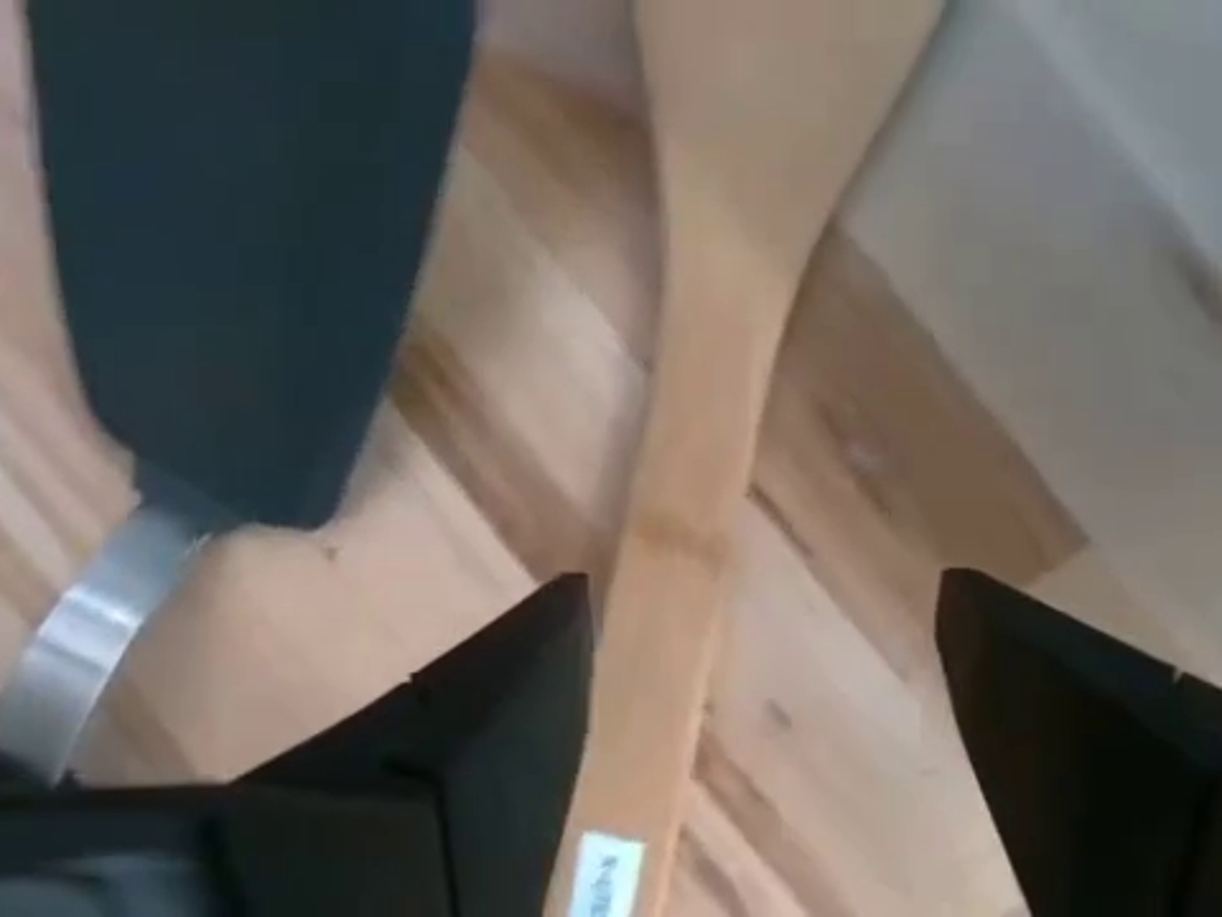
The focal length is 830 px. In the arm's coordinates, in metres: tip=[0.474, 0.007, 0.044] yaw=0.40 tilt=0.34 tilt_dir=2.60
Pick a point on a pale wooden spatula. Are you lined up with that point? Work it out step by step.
Pale wooden spatula: pixel (683, 436)
Going straight down, the gripper lands at: (807, 537)
Offset right in the picture ≈ -0.024 m
Offset up in the picture ≈ 0.019 m
Picture right, in the arm's axes = (cos(yaw), sin(yaw)) = (cos(0.40), sin(0.40)) = (0.921, 0.389)
Picture up, in the arm's axes = (-sin(yaw), cos(yaw)) = (-0.389, 0.921)
Move = offset right * picture right + offset up * picture up = -0.024 * (0.921, 0.389) + 0.019 * (-0.389, 0.921) = (-0.029, 0.008) m
New position = tip + move = (0.474, 0.007) + (-0.029, 0.008) = (0.445, 0.015) m
Length of the move = sqrt((-0.029)^2 + 0.008^2) = 0.030 m
Lined up (within 0.02 m)? 0.030 >= 0.02, so no
